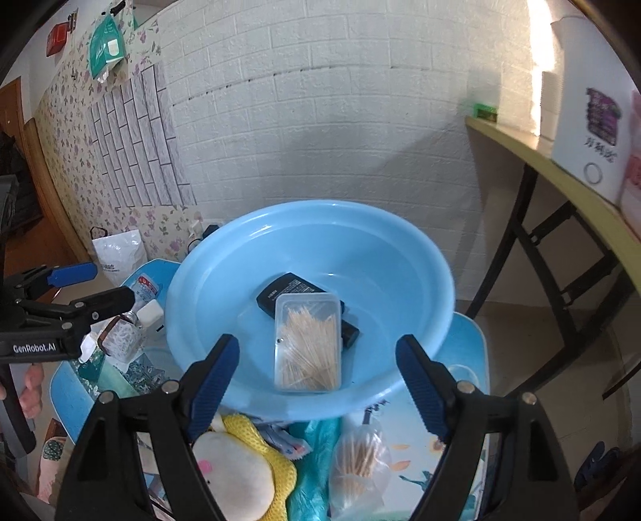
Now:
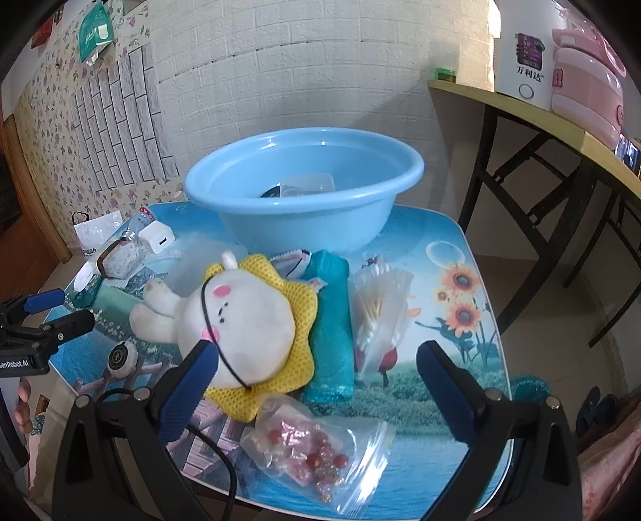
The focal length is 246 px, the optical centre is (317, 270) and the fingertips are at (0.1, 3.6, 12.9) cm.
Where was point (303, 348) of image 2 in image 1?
[279, 511]
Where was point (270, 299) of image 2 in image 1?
[252, 468]
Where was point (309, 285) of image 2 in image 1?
[292, 455]
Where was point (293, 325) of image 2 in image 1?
[272, 489]
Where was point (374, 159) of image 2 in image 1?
[395, 255]
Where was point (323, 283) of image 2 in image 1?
[308, 449]
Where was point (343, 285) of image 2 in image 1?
[329, 447]
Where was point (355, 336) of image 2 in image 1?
[331, 498]
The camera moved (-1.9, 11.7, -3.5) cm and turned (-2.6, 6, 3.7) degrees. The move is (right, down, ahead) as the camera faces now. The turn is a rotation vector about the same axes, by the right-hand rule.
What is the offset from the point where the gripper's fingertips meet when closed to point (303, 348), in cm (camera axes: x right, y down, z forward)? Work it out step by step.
Same point in image 1: (279, 511)
Lens distortion: too large to triangulate
Depth ≈ 14.7 cm
Right of the camera ≈ -0.9 cm
Down from the camera ≈ 4.9 cm
Offset = (right, down, depth) - fingertips = (-0.9, 4.9, 14.7) - (0.1, 3.6, 12.9) = (-1.0, 1.3, 1.8) cm
Is that point where the fingertips would close? maybe
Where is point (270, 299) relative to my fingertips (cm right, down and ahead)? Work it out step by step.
Same point in image 1: (252, 468)
Lens distortion: too large to triangulate
Depth ≈ 14.9 cm
Right of the camera = (x - centre x) · depth / focal length = (270 - 317) · 14.9 / 246 = -2.8 cm
Down from the camera = (y - centre y) · depth / focal length = (299 - 270) · 14.9 / 246 = 1.8 cm
Offset = (right, down, depth) - fingertips = (-2.8, 1.8, 14.9) - (0.1, 3.6, 12.9) = (-2.9, -1.8, 2.0) cm
Is that point where the fingertips would close? no
